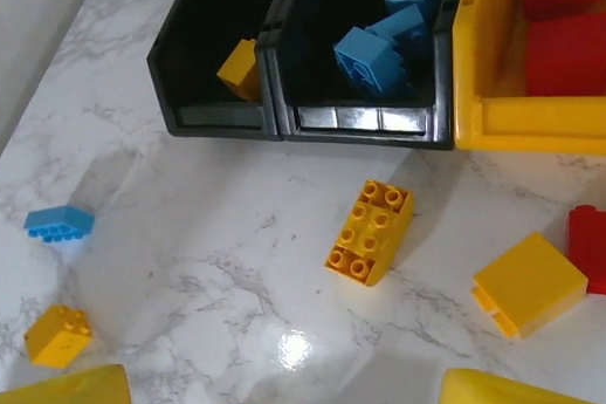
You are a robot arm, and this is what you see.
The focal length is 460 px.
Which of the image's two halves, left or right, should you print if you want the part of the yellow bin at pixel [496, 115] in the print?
right
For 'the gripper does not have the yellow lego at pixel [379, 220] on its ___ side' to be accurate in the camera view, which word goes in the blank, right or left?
left
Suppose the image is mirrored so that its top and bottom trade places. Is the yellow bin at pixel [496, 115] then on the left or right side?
right
